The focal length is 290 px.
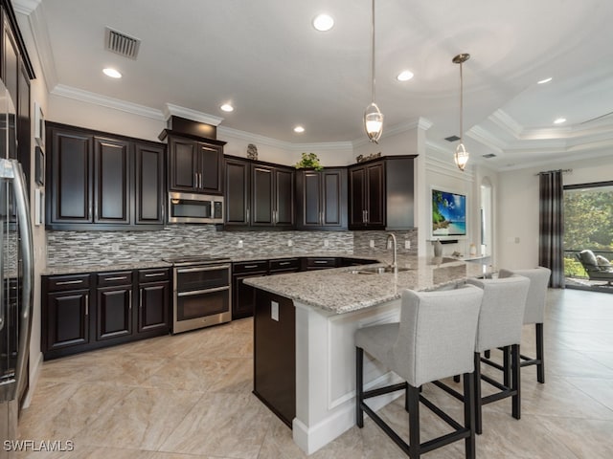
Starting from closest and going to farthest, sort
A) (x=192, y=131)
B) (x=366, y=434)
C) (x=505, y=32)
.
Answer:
(x=366, y=434)
(x=505, y=32)
(x=192, y=131)

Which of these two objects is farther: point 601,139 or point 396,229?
point 601,139

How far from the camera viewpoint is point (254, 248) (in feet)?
16.4

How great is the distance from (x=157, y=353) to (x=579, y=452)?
3482mm

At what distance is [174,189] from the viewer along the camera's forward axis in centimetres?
379

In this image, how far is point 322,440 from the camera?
173 cm

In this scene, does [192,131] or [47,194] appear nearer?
[47,194]

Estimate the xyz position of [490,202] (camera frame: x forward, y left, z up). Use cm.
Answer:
(725, -465, 69)

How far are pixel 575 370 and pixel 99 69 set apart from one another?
220 inches

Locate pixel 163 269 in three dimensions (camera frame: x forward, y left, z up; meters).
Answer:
(3.52, 1.76, -0.49)

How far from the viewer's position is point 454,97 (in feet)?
11.9

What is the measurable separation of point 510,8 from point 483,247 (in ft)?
19.1

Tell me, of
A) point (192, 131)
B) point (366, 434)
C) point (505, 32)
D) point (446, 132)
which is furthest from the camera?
point (446, 132)

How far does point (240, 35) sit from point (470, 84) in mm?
2616

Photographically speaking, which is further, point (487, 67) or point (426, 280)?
point (487, 67)

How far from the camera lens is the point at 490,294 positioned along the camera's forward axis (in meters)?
1.81

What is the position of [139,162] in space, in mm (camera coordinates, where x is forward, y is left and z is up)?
(3596, 2092, 845)

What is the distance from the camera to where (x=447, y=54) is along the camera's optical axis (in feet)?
9.02

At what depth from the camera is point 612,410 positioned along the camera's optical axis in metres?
2.08

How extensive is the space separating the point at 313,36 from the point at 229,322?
141 inches

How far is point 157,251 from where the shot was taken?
13.1ft

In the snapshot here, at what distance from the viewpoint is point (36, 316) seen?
8.72 feet

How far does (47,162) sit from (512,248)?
29.2 feet
